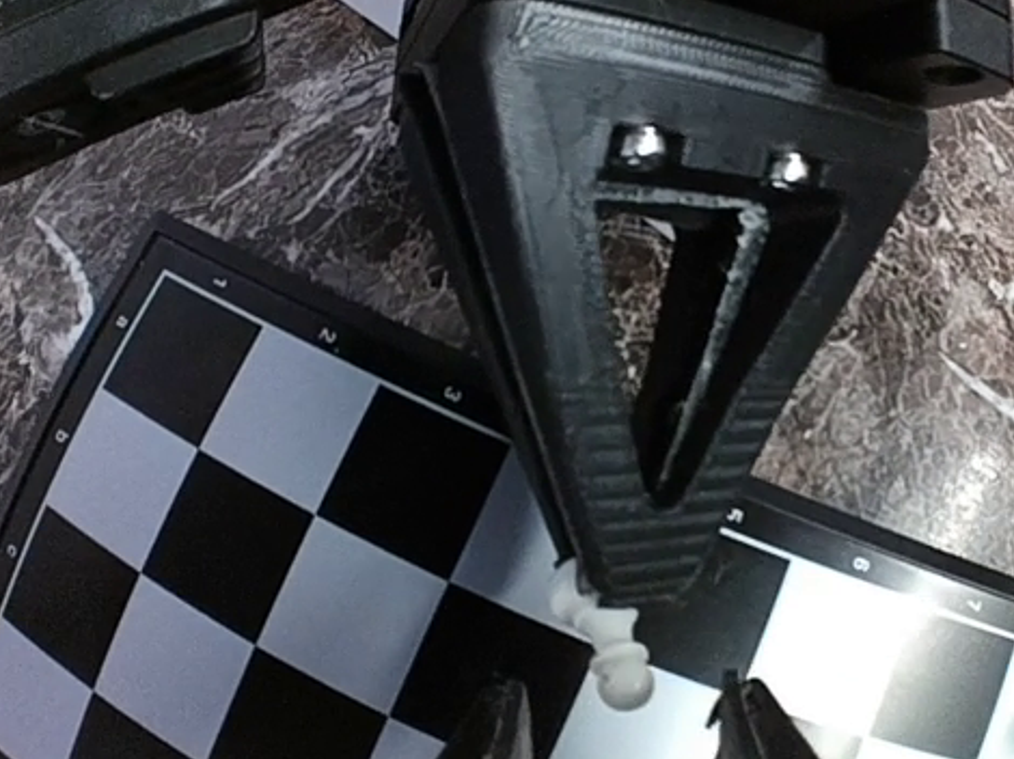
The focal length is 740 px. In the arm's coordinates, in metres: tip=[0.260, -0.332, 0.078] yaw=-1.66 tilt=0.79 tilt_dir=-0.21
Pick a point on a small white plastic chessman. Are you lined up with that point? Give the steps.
Small white plastic chessman: at (622, 673)
Where the gripper would land if it went straight down: (622, 710)
Gap right in the picture ≈ 0.000 m
Gap up in the picture ≈ 0.005 m
Picture right, in the arm's axes = (cos(yaw), sin(yaw)) = (cos(-1.66), sin(-1.66)) = (-0.089, -0.996)
Picture up, in the arm's axes = (-sin(yaw), cos(yaw)) = (0.996, -0.089)
Move = gap right · picture right + gap up · picture up = 0.000 · (-0.089, -0.996) + 0.005 · (0.996, -0.089) = (0.005, 0.000) m
New position = tip + move = (0.260, -0.332) + (0.005, 0.000) = (0.265, -0.332) m
Distance to move = √(0.005² + 0.000²) = 0.005 m
Lined up (within 0.02 m)? 0.005 < 0.02, so yes
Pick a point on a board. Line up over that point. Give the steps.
Board: at (272, 555)
Where the gripper would land if it went straight down: (622, 710)
Gap right in the picture ≈ -0.068 m
Gap up in the picture ≈ 0.022 m
Picture right, in the arm's axes = (cos(yaw), sin(yaw)) = (cos(-1.66), sin(-1.66)) = (-0.089, -0.996)
Picture up, in the arm's axes = (-sin(yaw), cos(yaw)) = (0.996, -0.089)
Move = gap right · picture right + gap up · picture up = -0.068 · (-0.089, -0.996) + 0.022 · (0.996, -0.089) = (0.028, 0.066) m
New position = tip + move = (0.260, -0.332) + (0.028, 0.066) = (0.288, -0.266) m
Distance to move = √(0.028² + 0.066²) = 0.072 m
Lined up already (within 0.02 m)? 0.072 ≥ 0.02, so no
